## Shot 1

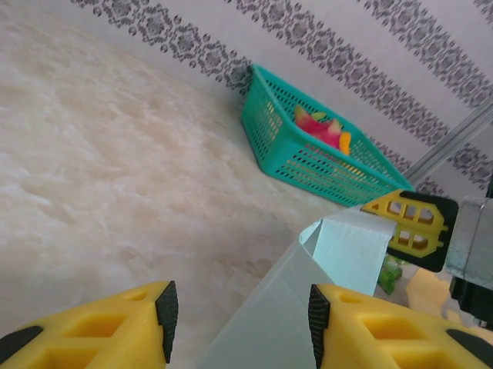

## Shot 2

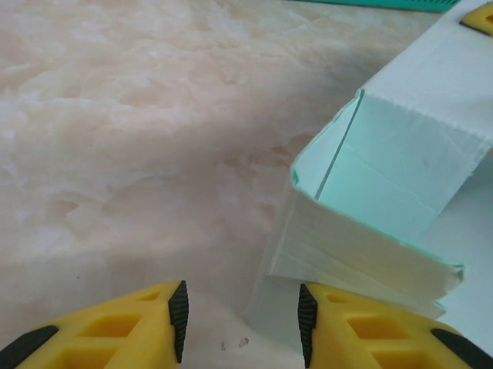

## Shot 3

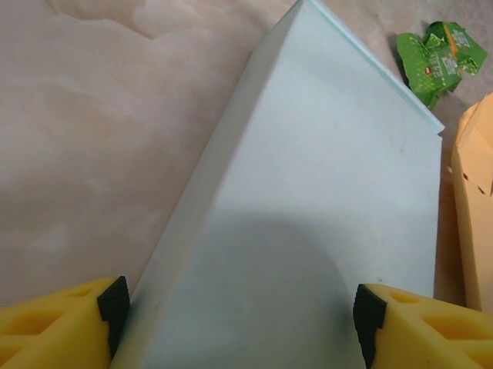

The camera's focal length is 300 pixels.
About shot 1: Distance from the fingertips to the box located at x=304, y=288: 0.054 m.
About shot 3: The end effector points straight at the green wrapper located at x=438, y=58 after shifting 0.161 m right and 0.059 m up.
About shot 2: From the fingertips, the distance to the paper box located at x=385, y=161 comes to 0.062 m.
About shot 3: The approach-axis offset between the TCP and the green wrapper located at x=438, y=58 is 0.202 m.
